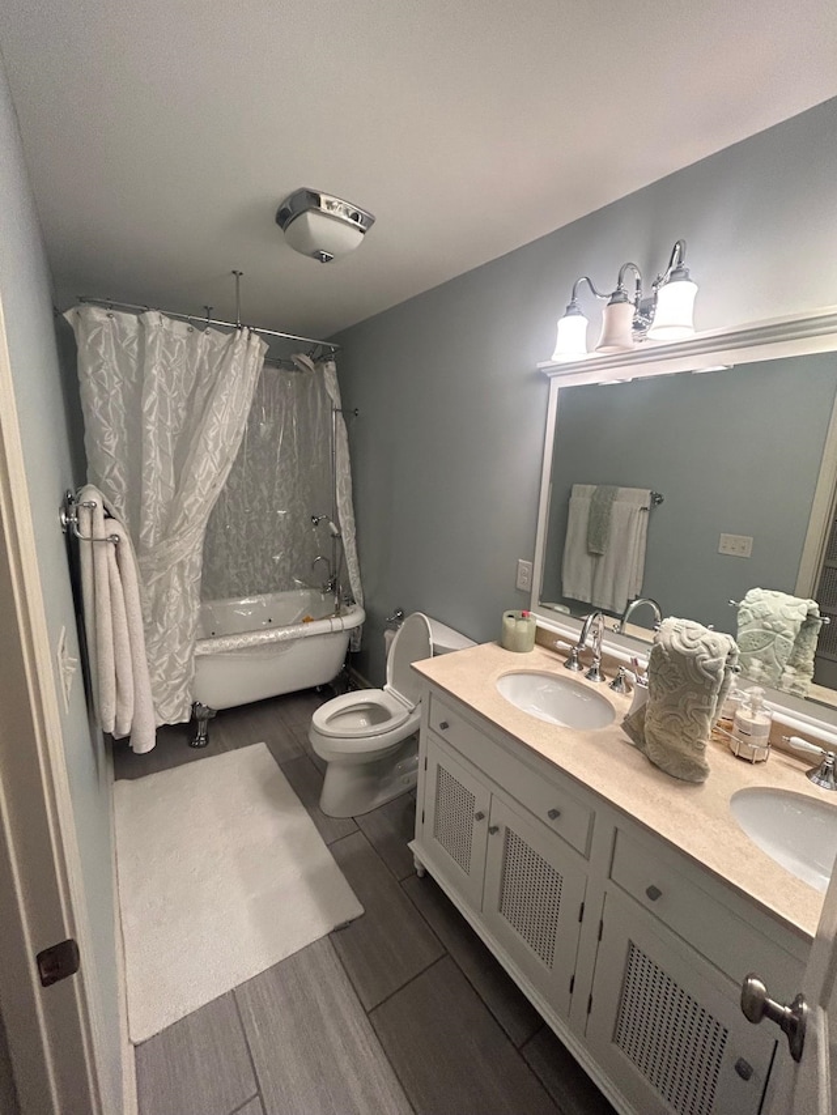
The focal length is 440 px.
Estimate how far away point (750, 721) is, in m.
1.12
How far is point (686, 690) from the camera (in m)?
1.06
